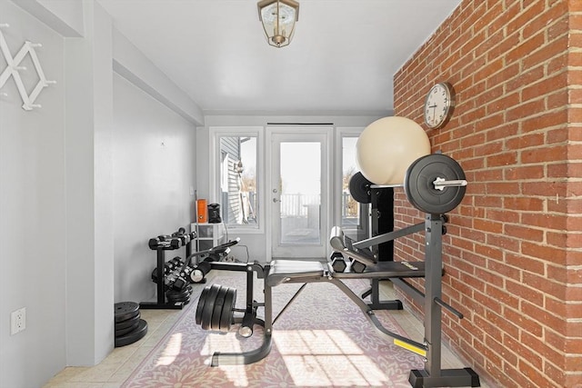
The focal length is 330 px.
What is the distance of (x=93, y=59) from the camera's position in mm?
2129

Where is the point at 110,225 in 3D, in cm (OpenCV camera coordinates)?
(-126, 22, 232)

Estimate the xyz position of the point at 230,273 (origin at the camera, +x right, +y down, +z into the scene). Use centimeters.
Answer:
(-85, 112, 470)

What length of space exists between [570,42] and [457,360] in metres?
1.95

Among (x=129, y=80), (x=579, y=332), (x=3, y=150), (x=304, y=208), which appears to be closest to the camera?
(x=579, y=332)

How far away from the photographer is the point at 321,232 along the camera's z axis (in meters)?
5.39

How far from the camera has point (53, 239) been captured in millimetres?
2035

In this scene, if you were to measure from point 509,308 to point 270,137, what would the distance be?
163 inches

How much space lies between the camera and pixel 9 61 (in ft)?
5.55

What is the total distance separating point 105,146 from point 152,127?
4.47 feet

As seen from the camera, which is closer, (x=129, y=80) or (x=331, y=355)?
(x=331, y=355)

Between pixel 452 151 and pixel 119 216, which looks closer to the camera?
pixel 452 151

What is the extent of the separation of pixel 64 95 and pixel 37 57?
0.26m

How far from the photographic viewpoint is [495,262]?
186 centimetres

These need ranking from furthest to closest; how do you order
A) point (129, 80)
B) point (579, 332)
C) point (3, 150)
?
point (129, 80), point (3, 150), point (579, 332)

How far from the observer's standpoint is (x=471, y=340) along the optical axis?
2121 mm

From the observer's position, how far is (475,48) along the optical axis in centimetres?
206

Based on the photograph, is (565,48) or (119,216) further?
(119,216)

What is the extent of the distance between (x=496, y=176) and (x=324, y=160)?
3.56 meters

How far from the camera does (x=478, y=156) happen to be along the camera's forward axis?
204 cm

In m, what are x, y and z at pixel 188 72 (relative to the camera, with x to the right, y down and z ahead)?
(-1.07, -1.27, 3.47)

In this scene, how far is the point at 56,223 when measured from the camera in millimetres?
2055

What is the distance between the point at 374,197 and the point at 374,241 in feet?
2.70
